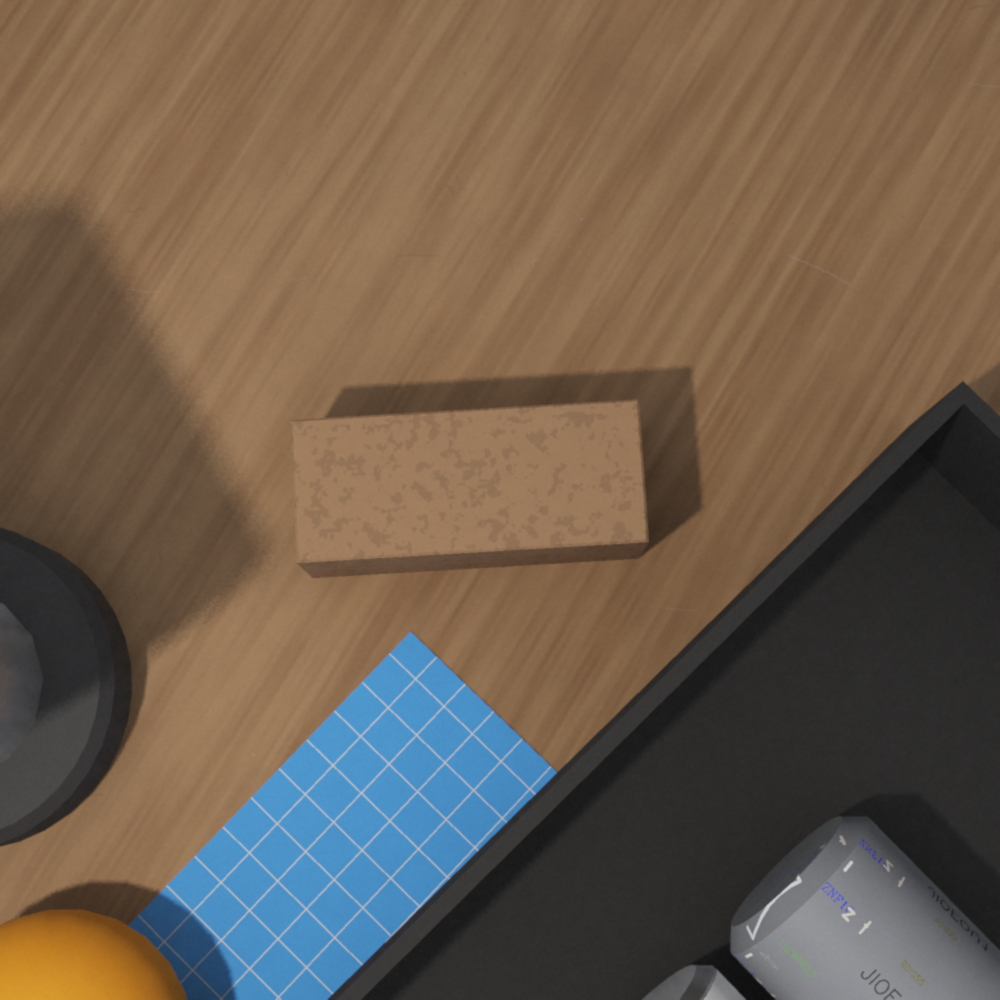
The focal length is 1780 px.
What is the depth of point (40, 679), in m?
0.570
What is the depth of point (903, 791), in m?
0.598
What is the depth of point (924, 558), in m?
0.609
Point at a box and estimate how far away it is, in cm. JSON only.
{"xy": [469, 489], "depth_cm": 56.8}
